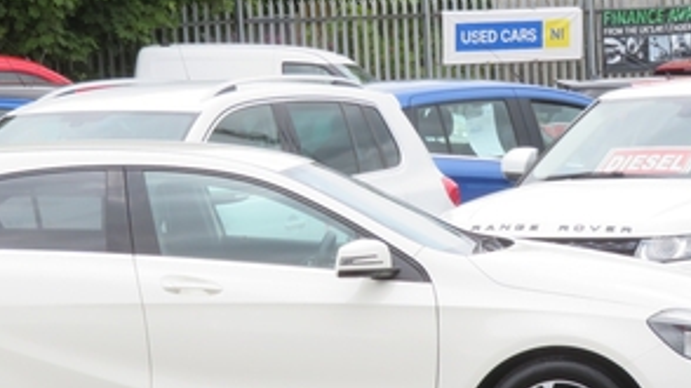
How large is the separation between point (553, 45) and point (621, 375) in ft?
74.1

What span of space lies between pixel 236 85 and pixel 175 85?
18.5 inches

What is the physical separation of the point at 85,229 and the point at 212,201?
0.53 metres

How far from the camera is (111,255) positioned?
859 centimetres

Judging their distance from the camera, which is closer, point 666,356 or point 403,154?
point 666,356

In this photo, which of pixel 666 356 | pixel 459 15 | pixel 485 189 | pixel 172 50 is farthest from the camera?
pixel 459 15

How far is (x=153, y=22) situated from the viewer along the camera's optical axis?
28969mm

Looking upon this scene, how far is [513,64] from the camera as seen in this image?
3196 cm

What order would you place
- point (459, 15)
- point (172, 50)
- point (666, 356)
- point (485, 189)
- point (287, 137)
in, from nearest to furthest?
point (666, 356) → point (287, 137) → point (485, 189) → point (172, 50) → point (459, 15)

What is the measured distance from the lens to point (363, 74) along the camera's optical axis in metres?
26.0

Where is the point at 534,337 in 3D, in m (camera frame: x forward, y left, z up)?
(8.27, -0.72, -0.55)

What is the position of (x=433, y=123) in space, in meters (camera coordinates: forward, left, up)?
(15.97, -0.65, 0.52)

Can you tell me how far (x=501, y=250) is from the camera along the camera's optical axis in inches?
348

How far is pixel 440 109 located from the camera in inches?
631

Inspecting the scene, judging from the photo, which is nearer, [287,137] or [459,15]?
[287,137]

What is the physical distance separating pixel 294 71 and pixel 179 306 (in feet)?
51.8

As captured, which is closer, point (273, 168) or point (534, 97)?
point (273, 168)

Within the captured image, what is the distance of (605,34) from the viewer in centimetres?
3241

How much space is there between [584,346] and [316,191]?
1250 mm

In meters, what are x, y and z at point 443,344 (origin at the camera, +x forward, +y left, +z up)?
(8.33, -0.38, -0.58)

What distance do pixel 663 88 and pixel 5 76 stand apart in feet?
35.2

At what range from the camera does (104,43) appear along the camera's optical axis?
29345 millimetres

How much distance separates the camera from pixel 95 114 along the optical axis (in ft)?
39.1
